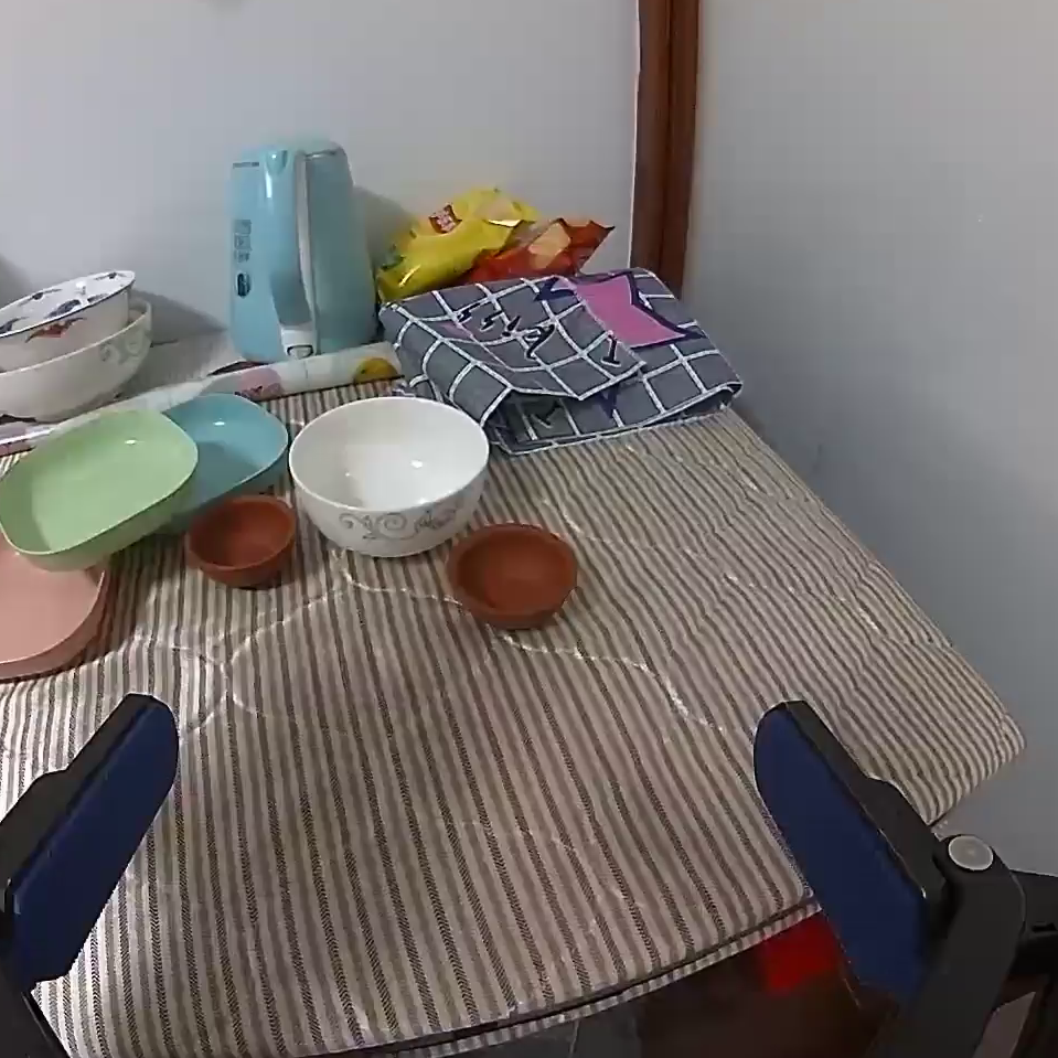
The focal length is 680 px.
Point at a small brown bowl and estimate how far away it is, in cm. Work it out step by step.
Position in the image: (511, 575)
Opposite edges: (447, 575), (576, 575)
Apparent size = 576 - 447 = 129 px
True size ~ 7.3 cm
Depth = focal length * true size / apparent size = 680 * 7.3 / 129 = 38.5 cm
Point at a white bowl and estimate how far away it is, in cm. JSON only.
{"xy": [388, 476], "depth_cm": 45.5}
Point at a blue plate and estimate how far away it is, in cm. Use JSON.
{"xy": [242, 446], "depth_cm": 51.0}
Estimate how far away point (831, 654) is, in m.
0.351
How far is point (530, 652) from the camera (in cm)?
36.3
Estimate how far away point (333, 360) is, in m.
0.582
